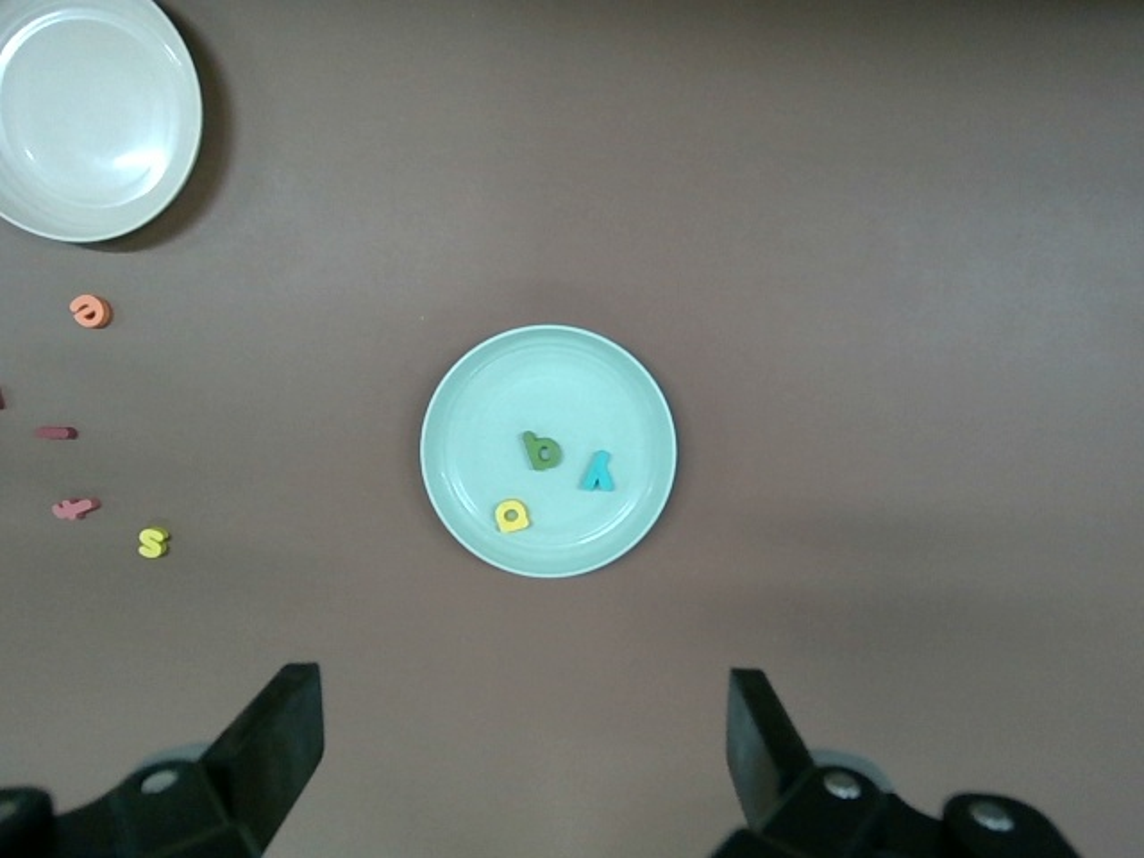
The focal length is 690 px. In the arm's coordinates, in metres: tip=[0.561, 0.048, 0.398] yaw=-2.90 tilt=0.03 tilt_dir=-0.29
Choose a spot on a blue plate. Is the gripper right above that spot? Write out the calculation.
Blue plate: pixel (565, 385)
Going straight down, the gripper lands at: (572, 456)
Error right in the picture ≈ -0.003 m
Error up in the picture ≈ 0.057 m
Picture right, in the arm's axes = (cos(yaw), sin(yaw)) = (cos(-2.90), sin(-2.90)) = (-0.971, -0.239)
Picture up, in the arm's axes = (-sin(yaw), cos(yaw)) = (0.239, -0.971)
Move = error right × picture right + error up × picture up = -0.003 × (-0.971, -0.239) + 0.057 × (0.239, -0.971) = (0.017, -0.055) m
Target = tip + move = (0.561, 0.048) + (0.017, -0.055) = (0.578, -0.007) m
Length of the move = √(0.017² + (-0.055)²) = 0.058 m
Lined up (within 0.02 m)? 0.058 ≥ 0.02, so no
